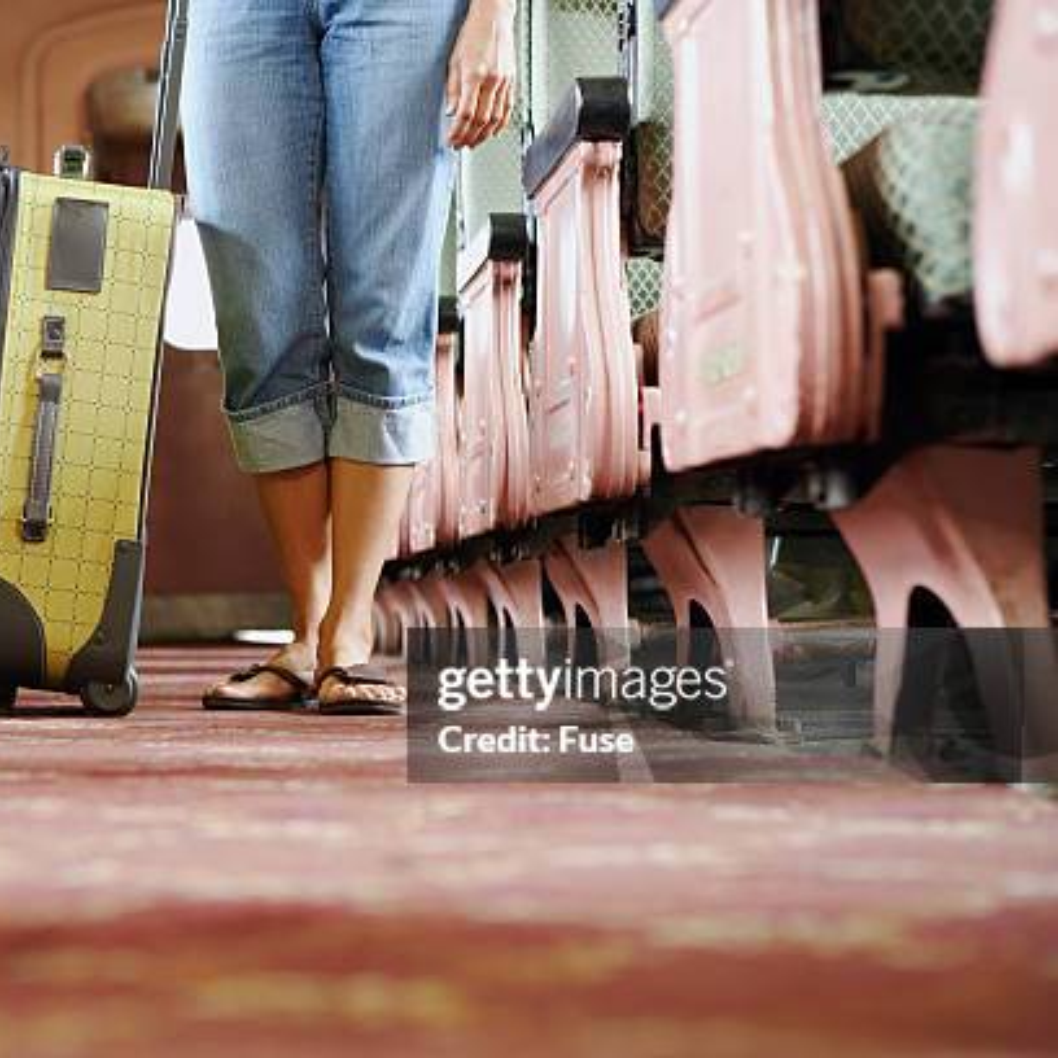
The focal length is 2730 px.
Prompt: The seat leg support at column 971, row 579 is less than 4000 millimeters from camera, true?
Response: Yes.

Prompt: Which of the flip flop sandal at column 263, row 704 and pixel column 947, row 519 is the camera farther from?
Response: The flip flop sandal at column 263, row 704.

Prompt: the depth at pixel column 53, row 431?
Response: Approximately 282.2 centimeters.

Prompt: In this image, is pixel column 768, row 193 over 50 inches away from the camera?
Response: Yes.

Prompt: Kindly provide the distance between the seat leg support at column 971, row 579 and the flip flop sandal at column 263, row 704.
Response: Approximately 95.8 centimeters.

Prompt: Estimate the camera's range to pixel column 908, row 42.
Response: Approximately 223.2 centimeters.

